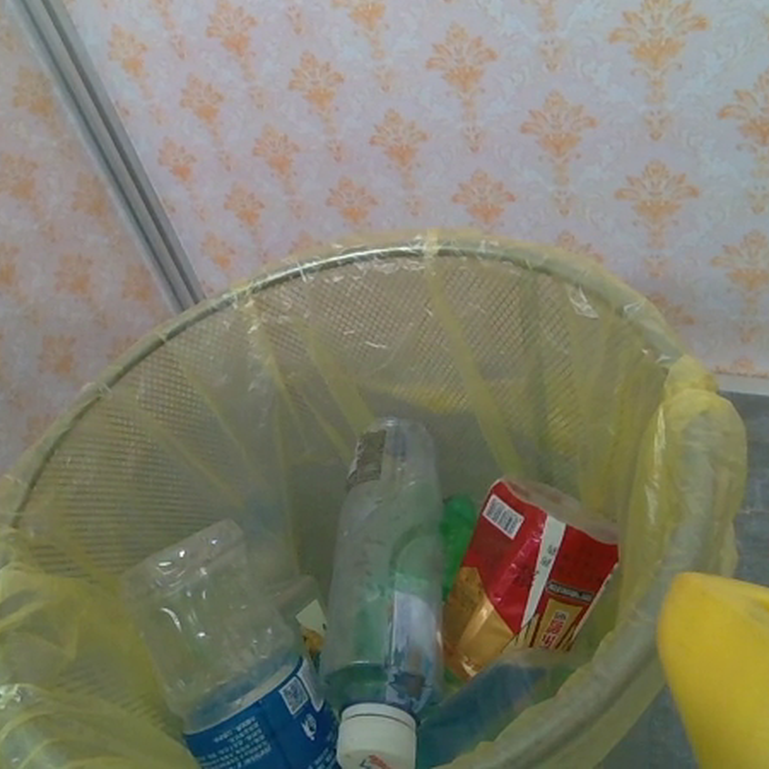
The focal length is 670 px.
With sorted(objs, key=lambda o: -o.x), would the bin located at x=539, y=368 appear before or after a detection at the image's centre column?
Before.

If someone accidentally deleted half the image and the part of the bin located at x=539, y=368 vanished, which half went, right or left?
Right.

